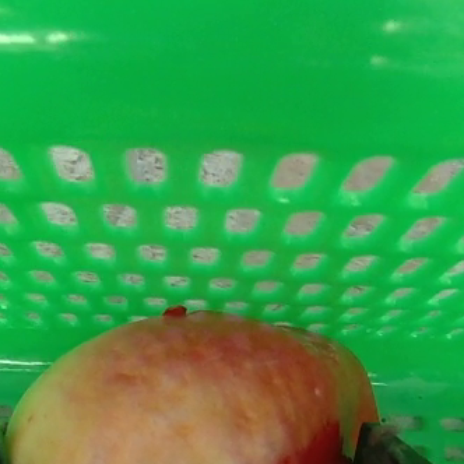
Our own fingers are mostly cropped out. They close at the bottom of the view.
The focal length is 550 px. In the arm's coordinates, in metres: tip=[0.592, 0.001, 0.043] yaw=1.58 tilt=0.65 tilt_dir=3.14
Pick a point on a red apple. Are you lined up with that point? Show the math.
Red apple: at (186, 408)
Spot straight below the gripper: (187, 454)
Gap right in the picture ≈ 0.000 m
Gap up in the picture ≈ 0.009 m
Picture right, in the arm's axes = (cos(yaw), sin(yaw)) = (cos(1.58), sin(1.58)) = (-0.009, 1.000)
Picture up, in the arm's axes = (-sin(yaw), cos(yaw)) = (-1.000, -0.009)
Move = gap right × picture right + gap up × picture up = 0.000 × (-0.009, 1.000) + 0.009 × (-1.000, -0.009) = (-0.009, 0.000) m
Target = tip + move = (0.592, 0.001) + (-0.009, 0.000) = (0.583, 0.001) m
Distance to move = √((-0.009)² + 0.000²) = 0.009 m
Lined up (within 0.02 m)? 0.009 < 0.02, so yes
